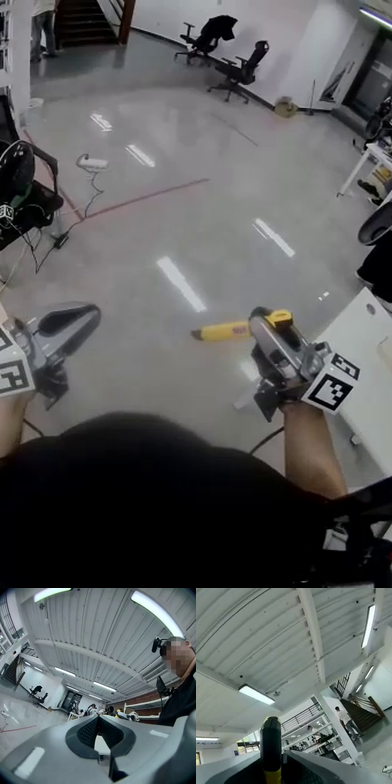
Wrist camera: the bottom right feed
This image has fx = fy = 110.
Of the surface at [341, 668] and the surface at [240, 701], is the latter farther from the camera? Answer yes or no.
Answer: No.
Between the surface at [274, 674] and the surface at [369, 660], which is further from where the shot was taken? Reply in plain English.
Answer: It would be the surface at [369, 660].
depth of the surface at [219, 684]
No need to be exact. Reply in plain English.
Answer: It's about 1.6 m away.
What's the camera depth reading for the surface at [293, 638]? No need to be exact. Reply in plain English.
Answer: Roughly 2.0 m.
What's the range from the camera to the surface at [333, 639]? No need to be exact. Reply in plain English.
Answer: Estimated at 2.6 m.
